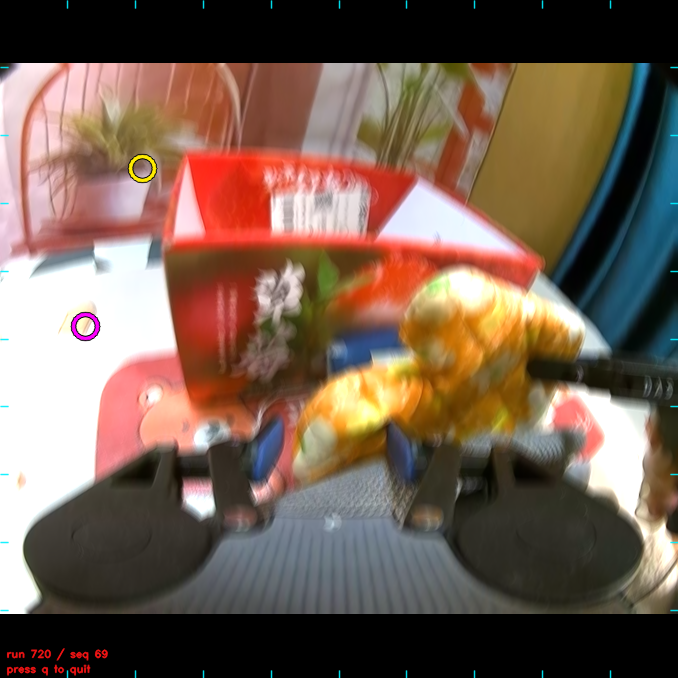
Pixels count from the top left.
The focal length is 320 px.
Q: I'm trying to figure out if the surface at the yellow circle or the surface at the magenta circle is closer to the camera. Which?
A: surface at the magenta circle
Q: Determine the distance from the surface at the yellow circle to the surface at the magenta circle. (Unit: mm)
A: 307
